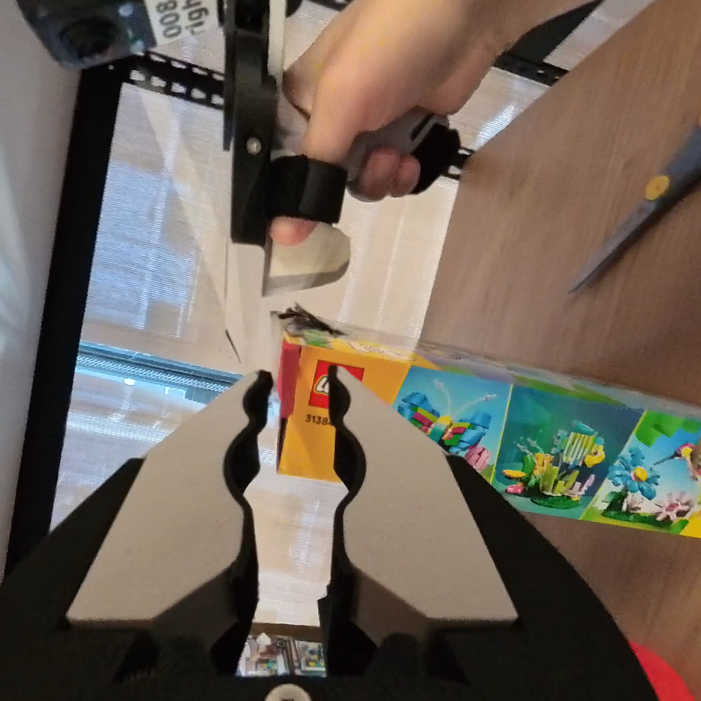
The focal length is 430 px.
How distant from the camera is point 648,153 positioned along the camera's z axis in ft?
1.351

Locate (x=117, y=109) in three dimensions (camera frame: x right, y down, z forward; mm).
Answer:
(-354, -349, 662)

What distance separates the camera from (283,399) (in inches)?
7.40

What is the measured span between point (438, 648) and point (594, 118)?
55.4 centimetres

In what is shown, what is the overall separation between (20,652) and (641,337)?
407mm

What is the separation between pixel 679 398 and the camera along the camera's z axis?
314mm

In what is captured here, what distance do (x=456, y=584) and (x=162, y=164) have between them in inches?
29.92

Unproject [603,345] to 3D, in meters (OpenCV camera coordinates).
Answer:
(0.205, 0.003, 0.391)

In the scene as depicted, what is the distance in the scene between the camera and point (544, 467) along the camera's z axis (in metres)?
0.207

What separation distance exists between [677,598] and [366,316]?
562mm

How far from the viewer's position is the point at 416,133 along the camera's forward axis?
22.7 centimetres

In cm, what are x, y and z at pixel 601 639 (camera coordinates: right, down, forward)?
(3.5, 4.1, 6.0)

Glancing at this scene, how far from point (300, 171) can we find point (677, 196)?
0.313m

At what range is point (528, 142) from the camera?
1.992 feet

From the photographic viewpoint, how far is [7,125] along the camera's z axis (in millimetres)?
483

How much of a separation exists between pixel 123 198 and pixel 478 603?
758 mm

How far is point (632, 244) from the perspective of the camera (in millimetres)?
396

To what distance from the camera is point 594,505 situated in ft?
0.708
